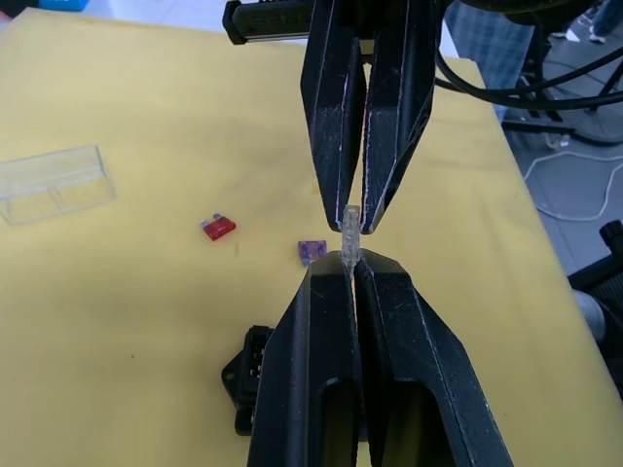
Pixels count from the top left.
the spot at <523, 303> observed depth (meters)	0.232
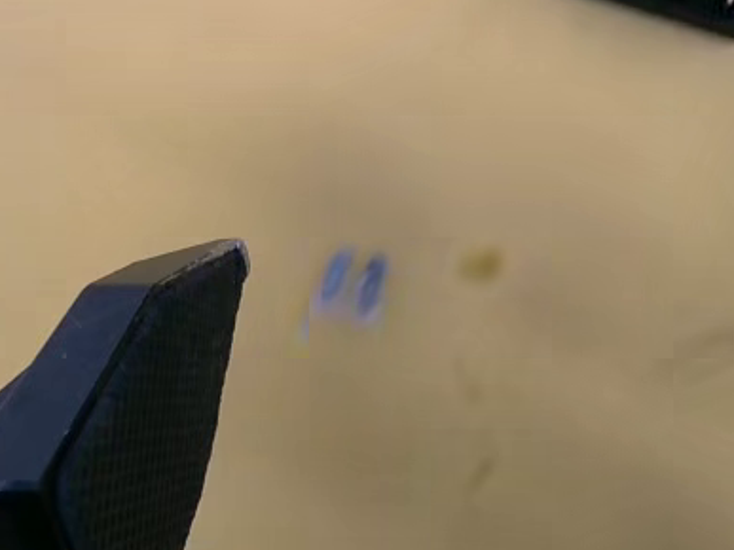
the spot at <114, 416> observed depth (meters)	0.067
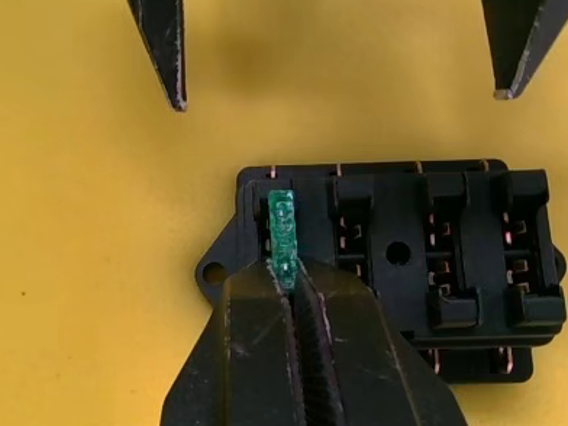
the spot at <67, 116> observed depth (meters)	0.128
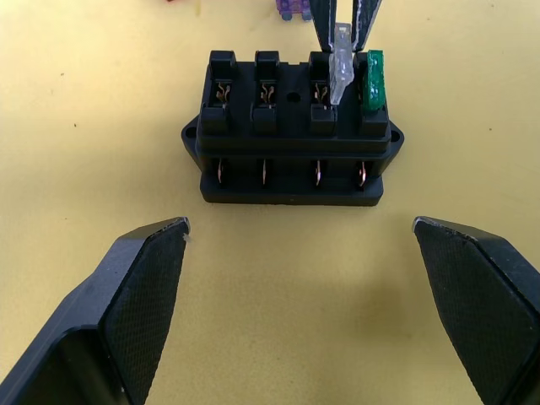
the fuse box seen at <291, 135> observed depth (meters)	0.100
